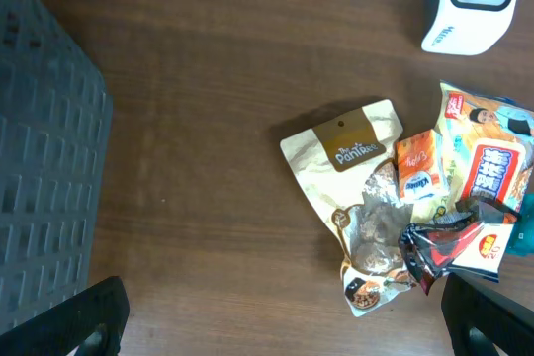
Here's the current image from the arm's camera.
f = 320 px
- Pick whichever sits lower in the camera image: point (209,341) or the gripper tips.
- In the camera image, point (209,341) appears lower than the gripper tips.
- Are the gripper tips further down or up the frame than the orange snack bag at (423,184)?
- In the frame, the gripper tips appear further down.
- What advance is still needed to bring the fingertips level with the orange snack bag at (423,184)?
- The orange snack bag at (423,184): 0.241 m.
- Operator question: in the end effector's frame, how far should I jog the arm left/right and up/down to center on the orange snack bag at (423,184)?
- The alignment correction needed for the orange snack bag at (423,184) in the gripper's own frame is 0.149 m right and 0.088 m down.
